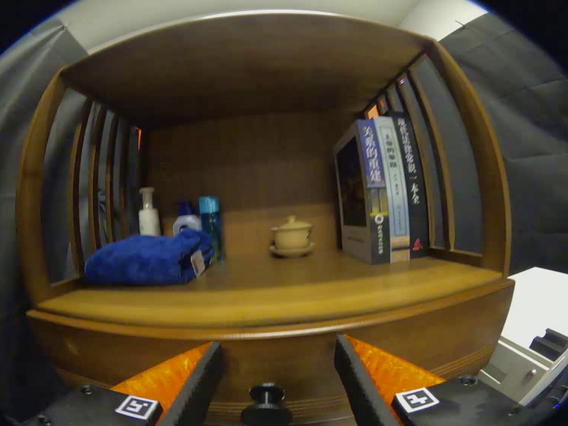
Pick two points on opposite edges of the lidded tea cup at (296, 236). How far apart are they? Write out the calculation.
True size ≈ 7.1 cm
Edges: (272, 238), (310, 235)
Size in pixels = sqrt((310 - 272)^2 + (238 - 235)^2) = 38 px
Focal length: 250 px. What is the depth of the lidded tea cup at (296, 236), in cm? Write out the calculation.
Distance from the camera = focal length * true size / size in pixels = 250 * 7.1 / 38 = 46.7 cm
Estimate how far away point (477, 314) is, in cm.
16.1
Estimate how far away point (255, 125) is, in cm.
52.0
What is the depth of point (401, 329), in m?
0.16
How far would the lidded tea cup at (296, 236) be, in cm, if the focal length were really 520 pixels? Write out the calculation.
Distance from the camera = focal length * true size / size in pixels = 520 * 7.1 / 38 = 97.2 cm
